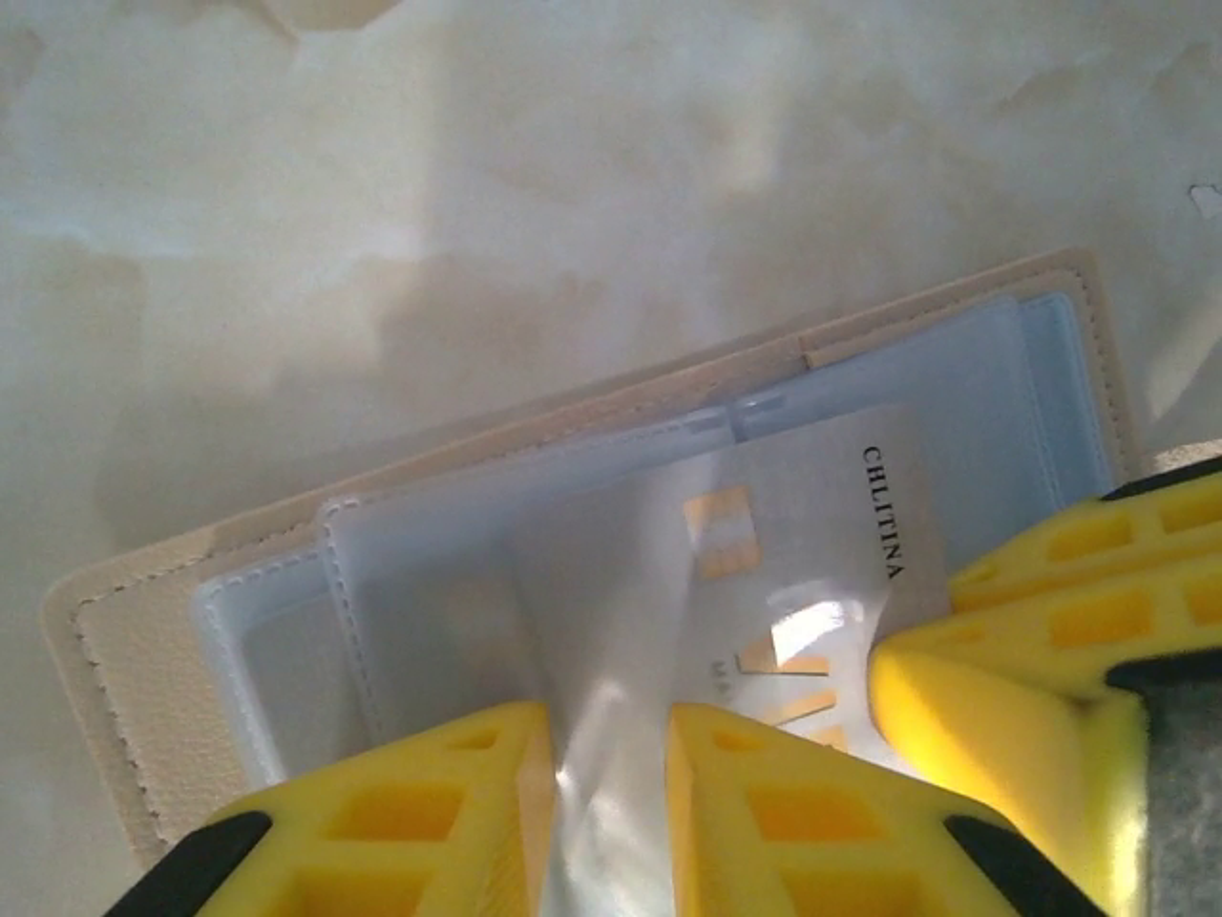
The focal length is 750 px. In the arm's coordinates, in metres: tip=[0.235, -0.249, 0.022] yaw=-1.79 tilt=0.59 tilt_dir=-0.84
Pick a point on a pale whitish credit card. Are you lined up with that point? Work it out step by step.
Pale whitish credit card: at (732, 577)
Where the gripper would land: (600, 735)
Offset right in the image ≈ 0.017 m
Offset up in the image ≈ 0.020 m
Image right, in the arm's axes = (cos(yaw), sin(yaw)) = (cos(-1.79), sin(-1.79)) = (-0.217, -0.976)
Image up, in the arm's axes = (-sin(yaw), cos(yaw)) = (0.976, -0.217)
Move = offset right × image right + offset up × image up = 0.017 × (-0.217, -0.976) + 0.020 × (0.976, -0.217) = (0.016, -0.021) m
New position = tip + move = (0.235, -0.249) + (0.016, -0.021) = (0.251, -0.270) m
Length of the move = √(0.016² + (-0.021)²) = 0.026 m
Lined up (within 0.02 m)? 0.026 ≥ 0.02, so no
